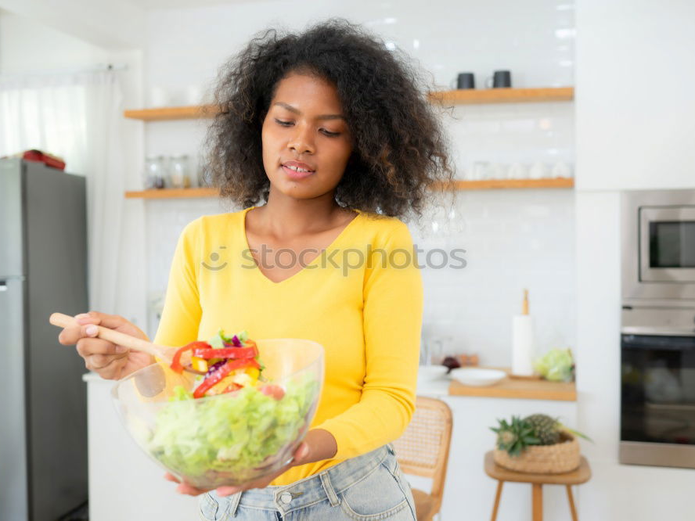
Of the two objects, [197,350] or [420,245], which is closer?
[197,350]

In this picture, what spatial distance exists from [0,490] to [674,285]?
324 cm

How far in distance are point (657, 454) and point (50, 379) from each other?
113 inches

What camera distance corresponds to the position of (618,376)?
2.93 meters

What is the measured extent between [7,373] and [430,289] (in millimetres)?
2142

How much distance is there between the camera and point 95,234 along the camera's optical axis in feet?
12.5

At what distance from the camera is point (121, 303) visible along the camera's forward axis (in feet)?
13.0

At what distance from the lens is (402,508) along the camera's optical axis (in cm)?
121

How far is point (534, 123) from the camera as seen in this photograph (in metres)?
3.52

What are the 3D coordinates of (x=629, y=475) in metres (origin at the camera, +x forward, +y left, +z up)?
(2.91, -1.16, -0.89)

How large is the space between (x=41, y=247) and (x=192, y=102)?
108 centimetres

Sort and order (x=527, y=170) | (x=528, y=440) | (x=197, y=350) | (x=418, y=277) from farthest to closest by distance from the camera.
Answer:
1. (x=527, y=170)
2. (x=528, y=440)
3. (x=418, y=277)
4. (x=197, y=350)

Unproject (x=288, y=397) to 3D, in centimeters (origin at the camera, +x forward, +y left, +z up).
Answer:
(86, 7, -17)

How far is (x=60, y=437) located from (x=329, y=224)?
2928mm

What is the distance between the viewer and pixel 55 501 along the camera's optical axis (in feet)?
11.7

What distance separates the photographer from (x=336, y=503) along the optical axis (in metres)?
1.15

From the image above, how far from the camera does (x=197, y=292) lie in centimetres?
129

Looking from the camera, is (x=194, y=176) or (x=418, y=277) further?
(x=194, y=176)

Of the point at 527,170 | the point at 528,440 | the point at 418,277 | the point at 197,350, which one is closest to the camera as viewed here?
the point at 197,350

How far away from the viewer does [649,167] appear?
9.36 feet

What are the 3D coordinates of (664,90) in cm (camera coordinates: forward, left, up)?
(285, -128, 69)

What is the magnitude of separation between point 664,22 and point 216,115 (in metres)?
2.14

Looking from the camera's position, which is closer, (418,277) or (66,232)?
(418,277)
